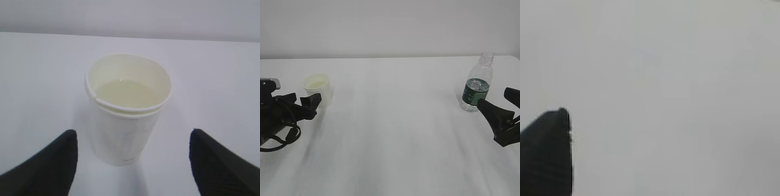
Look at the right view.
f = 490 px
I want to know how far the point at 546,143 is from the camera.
0.105 m
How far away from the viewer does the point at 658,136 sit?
0.373 m
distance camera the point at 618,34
0.487 m
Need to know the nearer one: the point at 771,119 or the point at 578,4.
the point at 771,119
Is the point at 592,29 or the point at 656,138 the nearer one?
the point at 656,138
